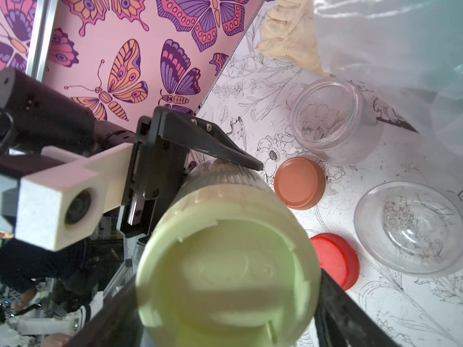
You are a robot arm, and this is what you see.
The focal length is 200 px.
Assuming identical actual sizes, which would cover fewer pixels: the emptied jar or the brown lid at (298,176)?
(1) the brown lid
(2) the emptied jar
1
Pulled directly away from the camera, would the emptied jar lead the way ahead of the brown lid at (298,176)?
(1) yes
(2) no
2
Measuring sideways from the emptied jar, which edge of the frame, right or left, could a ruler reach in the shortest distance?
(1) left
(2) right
2
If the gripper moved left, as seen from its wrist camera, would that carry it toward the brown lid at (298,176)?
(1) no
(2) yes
1
